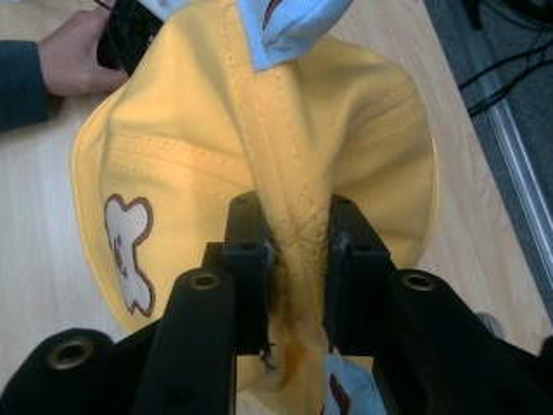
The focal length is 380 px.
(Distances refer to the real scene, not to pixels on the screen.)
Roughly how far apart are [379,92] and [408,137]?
2.7 cm

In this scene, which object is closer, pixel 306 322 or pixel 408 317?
pixel 408 317

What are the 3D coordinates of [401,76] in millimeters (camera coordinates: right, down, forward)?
(42, -44, 129)

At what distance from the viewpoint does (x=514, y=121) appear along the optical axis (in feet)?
4.09

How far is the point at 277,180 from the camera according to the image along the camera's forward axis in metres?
0.09

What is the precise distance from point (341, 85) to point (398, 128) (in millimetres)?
35

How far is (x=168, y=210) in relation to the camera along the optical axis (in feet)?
0.39

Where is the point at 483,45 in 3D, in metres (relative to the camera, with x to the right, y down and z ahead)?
(0.693, -0.545, 1.305)

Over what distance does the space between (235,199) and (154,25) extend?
0.29m

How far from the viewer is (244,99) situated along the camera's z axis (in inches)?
3.53

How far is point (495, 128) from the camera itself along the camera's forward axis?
1.24 meters

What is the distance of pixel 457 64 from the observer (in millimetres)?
1276

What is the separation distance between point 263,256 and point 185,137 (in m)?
0.06

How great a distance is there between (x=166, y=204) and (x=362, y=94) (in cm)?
6.9

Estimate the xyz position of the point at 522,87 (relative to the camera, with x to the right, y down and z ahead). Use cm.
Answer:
(81.3, -39.9, 129.2)

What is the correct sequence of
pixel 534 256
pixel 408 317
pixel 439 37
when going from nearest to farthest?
1. pixel 408 317
2. pixel 534 256
3. pixel 439 37

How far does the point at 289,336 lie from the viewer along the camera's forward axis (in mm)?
102

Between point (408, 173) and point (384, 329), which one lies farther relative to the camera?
point (408, 173)

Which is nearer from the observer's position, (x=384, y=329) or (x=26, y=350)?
(x=384, y=329)

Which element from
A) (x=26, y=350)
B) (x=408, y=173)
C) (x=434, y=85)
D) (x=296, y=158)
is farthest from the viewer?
(x=434, y=85)

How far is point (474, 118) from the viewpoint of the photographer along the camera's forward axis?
1245mm

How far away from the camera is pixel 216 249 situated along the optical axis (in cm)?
8.7

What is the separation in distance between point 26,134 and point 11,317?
19.3 cm
